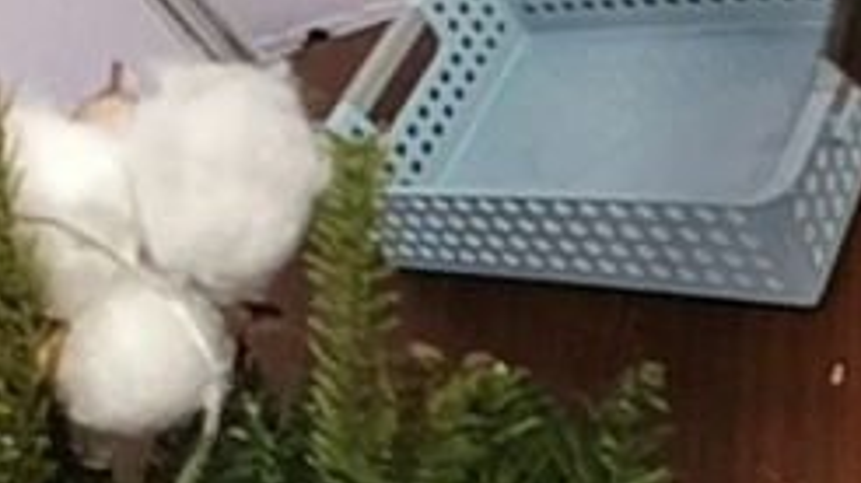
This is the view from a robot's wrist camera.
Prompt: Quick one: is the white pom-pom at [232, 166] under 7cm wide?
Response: yep

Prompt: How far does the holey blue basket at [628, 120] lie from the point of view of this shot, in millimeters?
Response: 641

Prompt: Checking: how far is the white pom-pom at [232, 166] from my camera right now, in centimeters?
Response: 18.9

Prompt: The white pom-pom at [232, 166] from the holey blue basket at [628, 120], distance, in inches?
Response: 19.0

